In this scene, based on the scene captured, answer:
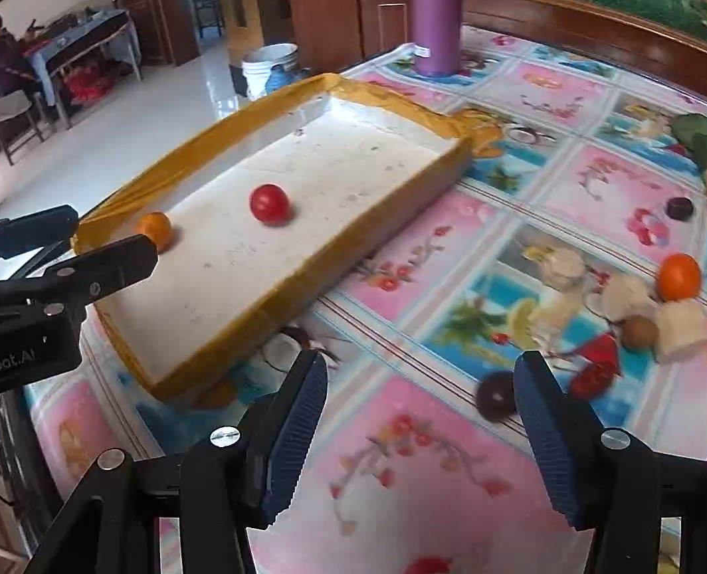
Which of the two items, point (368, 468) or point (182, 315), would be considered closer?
point (368, 468)

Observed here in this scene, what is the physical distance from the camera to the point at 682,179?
289 mm

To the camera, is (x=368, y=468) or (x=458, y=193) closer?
(x=368, y=468)

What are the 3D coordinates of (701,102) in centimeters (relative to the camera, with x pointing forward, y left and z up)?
(33.4, -43.1, 22.8)

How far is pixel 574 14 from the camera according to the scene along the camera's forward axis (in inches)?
35.03

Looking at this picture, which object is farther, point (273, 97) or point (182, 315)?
point (273, 97)

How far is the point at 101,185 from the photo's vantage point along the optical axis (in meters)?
1.928

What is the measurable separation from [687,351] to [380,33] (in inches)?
60.10

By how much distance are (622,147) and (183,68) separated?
3.696m

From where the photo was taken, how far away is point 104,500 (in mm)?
60

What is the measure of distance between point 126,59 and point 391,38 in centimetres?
320.1

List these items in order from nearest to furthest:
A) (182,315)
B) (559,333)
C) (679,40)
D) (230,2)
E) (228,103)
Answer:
(559,333)
(182,315)
(679,40)
(230,2)
(228,103)

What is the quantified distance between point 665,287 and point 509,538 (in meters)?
0.178

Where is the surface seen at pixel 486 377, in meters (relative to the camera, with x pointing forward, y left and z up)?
(0.191, -0.065, -0.046)

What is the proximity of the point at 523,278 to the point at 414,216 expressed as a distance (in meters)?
0.090

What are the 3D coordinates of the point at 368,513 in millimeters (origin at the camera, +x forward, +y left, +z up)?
(172, -3, -107)

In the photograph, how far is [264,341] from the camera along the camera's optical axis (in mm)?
238

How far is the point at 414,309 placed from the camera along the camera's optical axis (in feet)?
0.802

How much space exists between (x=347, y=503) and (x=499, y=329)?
0.129 m

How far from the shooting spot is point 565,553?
0.141 metres

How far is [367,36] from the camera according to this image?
4.400 ft

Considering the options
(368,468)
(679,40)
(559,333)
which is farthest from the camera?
(679,40)

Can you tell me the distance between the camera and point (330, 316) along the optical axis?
249 mm
